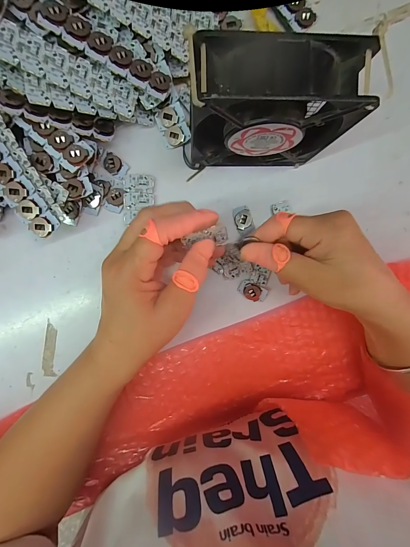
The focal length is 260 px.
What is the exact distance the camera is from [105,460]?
0.28 m

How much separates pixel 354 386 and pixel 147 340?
0.792 feet

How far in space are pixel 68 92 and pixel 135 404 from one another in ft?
0.99

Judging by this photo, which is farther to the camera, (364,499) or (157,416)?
(157,416)

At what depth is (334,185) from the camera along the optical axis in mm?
283

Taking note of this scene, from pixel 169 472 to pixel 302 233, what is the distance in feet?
0.68

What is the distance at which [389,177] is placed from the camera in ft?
0.94

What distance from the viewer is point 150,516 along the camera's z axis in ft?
0.56

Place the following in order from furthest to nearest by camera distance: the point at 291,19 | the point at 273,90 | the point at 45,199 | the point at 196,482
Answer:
the point at 291,19 → the point at 45,199 → the point at 196,482 → the point at 273,90

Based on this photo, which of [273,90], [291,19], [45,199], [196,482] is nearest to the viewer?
[273,90]

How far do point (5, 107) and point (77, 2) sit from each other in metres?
0.10

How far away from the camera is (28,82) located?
21.3cm

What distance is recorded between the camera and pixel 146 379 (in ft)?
0.88

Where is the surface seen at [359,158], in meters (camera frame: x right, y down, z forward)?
(0.168, -0.126, 0.282)

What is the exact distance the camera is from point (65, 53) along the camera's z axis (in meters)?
0.22

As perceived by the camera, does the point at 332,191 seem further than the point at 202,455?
Yes

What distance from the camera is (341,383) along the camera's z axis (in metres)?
0.29

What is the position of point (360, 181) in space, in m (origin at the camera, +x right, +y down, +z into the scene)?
(0.171, -0.101, 0.285)

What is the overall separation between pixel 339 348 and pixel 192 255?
0.648 feet

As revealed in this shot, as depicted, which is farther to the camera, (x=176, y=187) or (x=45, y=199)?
(x=176, y=187)

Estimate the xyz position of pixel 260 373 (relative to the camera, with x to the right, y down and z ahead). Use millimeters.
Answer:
(58, 105, 271)

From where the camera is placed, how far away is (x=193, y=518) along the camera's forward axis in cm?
16.5

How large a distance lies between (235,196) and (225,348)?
6.26 inches
